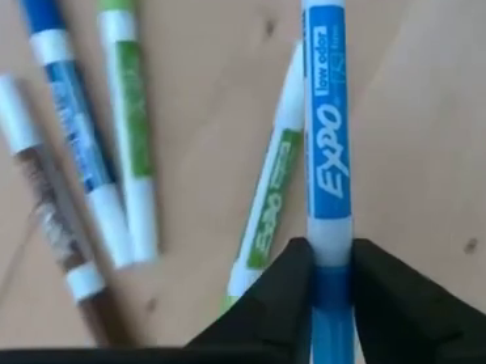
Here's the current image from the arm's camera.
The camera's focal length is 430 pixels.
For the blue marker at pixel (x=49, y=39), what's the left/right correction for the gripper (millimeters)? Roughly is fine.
92 mm to the left.
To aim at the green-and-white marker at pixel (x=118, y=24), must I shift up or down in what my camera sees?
Up.
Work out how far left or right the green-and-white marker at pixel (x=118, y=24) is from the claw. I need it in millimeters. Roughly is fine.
67 mm to the left.
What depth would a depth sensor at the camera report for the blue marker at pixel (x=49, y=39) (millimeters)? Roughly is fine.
Approx. 145 mm.
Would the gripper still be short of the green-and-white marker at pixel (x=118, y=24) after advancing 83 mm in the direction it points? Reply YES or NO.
NO.
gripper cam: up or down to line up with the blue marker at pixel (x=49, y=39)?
Up.
